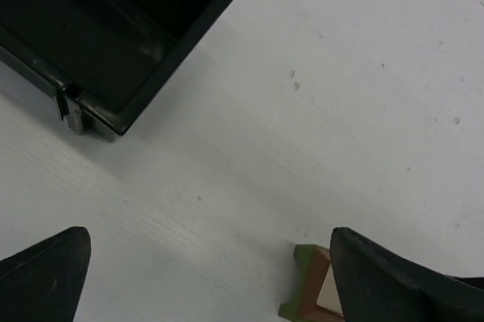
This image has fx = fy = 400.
What's the distance from the claw tips to the black tray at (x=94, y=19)?
Answer:
233 millimetres
